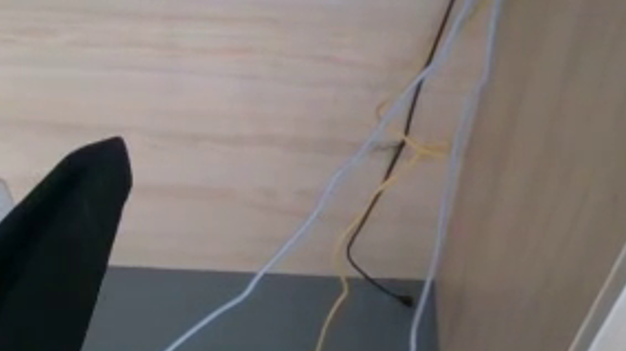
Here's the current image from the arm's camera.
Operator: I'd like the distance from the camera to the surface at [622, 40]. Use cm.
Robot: 51.7
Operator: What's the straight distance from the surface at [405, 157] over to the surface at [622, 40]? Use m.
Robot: 0.564
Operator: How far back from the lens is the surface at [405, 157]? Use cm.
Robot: 107.0
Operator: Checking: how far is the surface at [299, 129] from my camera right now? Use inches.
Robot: 41.5
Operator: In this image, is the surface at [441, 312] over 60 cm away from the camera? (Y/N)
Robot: Y
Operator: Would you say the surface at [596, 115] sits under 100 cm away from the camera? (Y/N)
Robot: Y
